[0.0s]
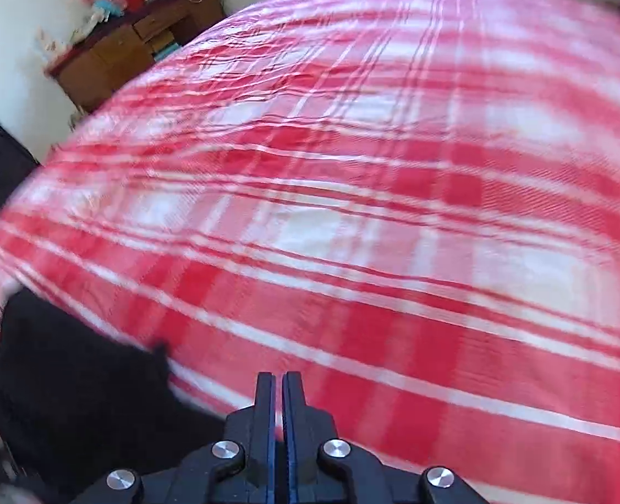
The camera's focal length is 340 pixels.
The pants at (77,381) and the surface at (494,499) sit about 28 cm from each other.
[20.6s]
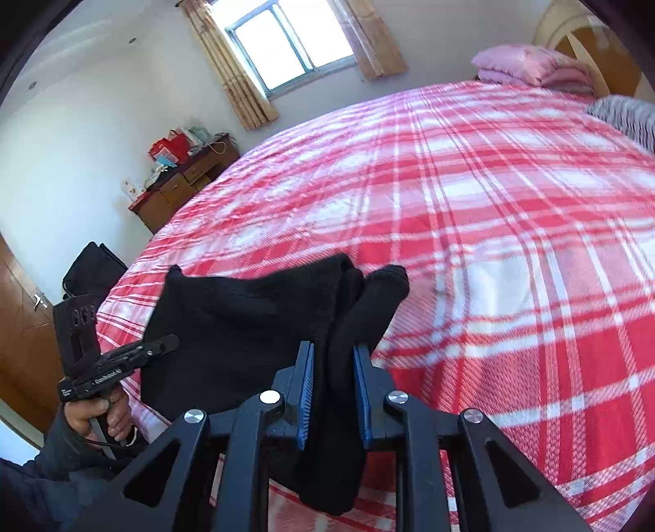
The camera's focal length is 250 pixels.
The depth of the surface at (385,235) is 24 cm.
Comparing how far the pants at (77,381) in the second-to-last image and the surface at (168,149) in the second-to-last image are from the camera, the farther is the surface at (168,149) in the second-to-last image.
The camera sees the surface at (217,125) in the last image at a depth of 218 cm.
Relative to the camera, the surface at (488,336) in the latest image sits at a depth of 12 cm.
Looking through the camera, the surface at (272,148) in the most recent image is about 98 cm away.
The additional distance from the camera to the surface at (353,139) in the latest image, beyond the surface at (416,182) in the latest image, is 25 cm.
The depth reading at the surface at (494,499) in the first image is 11 cm.
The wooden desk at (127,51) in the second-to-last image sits 143 cm from the camera.
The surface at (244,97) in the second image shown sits 182 cm from the camera.
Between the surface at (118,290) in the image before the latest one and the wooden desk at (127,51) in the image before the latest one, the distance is 184 cm.
